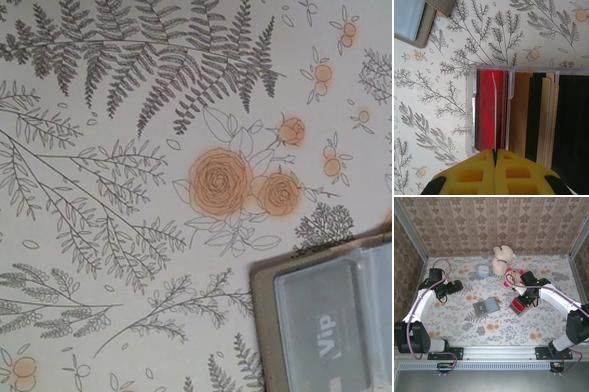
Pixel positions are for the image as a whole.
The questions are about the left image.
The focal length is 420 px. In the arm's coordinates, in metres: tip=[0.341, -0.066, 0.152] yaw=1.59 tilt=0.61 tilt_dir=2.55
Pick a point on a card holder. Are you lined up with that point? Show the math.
Card holder: at (266, 297)
Where the gripper would land, going straight down: (100, 212)
Error right in the picture: about 0.096 m
Error up in the picture: about -0.056 m
Picture right, in the arm's axes = (cos(yaw), sin(yaw)) = (cos(1.59), sin(1.59)) = (-0.019, 1.000)
Picture up, in the arm's axes = (-sin(yaw), cos(yaw)) = (-1.000, -0.019)
Move = error right * picture right + error up * picture up = 0.096 * (-0.019, 1.000) + (-0.056) * (-1.000, -0.019) = (0.054, 0.097) m
Target = tip + move = (0.341, -0.066) + (0.054, 0.097) = (0.395, 0.031) m
Distance to move = sqrt(0.054^2 + 0.097^2) = 0.111 m
Lined up (within 0.02 m)? 0.111 >= 0.02, so no
